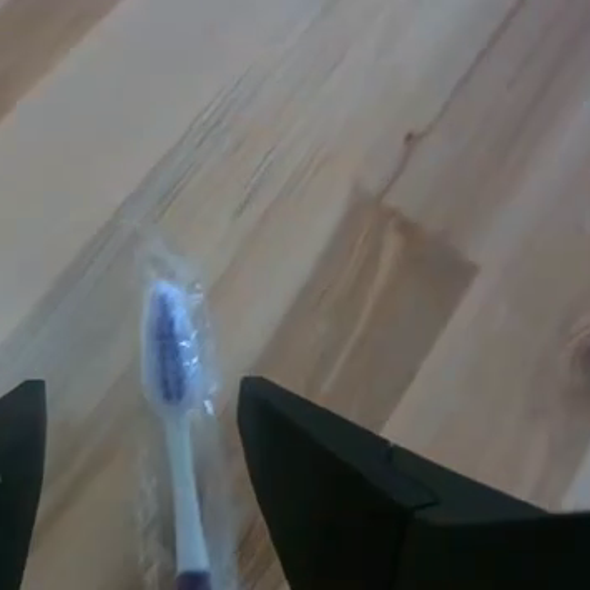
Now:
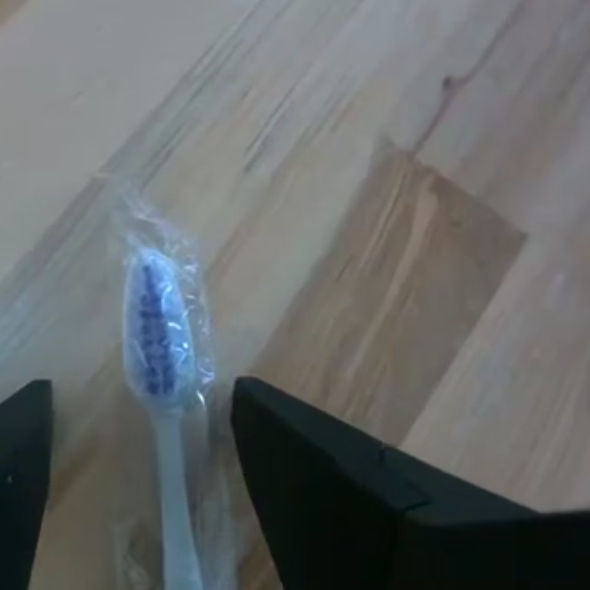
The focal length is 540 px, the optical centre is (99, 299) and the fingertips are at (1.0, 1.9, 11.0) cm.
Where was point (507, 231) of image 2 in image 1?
[462, 264]
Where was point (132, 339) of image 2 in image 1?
[149, 356]
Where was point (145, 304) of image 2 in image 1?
[161, 327]
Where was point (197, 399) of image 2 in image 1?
[204, 407]
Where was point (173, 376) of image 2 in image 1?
[185, 387]
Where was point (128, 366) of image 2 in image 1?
[145, 379]
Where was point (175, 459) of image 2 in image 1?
[185, 459]
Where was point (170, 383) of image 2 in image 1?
[182, 393]
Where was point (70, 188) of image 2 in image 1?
[87, 227]
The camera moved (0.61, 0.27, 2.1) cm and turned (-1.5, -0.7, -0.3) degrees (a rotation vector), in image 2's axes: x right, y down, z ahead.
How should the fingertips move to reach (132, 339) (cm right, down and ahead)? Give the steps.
Same point in image 1: (149, 356)
Lens distortion: small
Corrected for the turn = (149, 356) rotated by (1.5, 0.7, 0.3) degrees = (155, 342)
Shift in x = 155 - 132 = 23 px
Pixels from centre = 155 - 99 = 56 px
Depth = (focal length · move right - pixels from centre · move ahead) / shift = (540 · 0.61 - 56 · 2.1) / 23 = (329.4 - 117.6) / 23 = 211.8 / 23 = 9.2 cm
Right of the camera = (x - centre x) · depth / focal length = (132 - 99) · 9.2 / 540 = 0.6 cm
Down from the camera = (y - centre y) · depth / focal length = (339 - 299) · 9.2 / 540 = 0.7 cm
Offset = (right, down, depth) - fingertips = (0.6, 0.7, 9.2) - (1.0, 1.9, 11.0) = (-0.4, -1.2, -1.8) cm
Between the fingers? maybe
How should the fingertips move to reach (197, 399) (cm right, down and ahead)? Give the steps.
Same point in image 1: (204, 407)
Lens distortion: small, but there's too little parallax to triangulate reliably
Depth by eye ≈ 11.1 cm
Right of the camera = (x - centre x) · depth / focal length = (197 - 99) · 11.1 / 540 = 2.0 cm
Down from the camera = (y - centre y) · depth / focal length = (399 - 299) · 11.1 / 540 = 2.1 cm
Offset = (right, down, depth) - fingertips = (2.0, 2.1, 11.1) - (1.0, 1.9, 11.0) = (1.0, 0.2, 0.1) cm
Between the fingers? yes
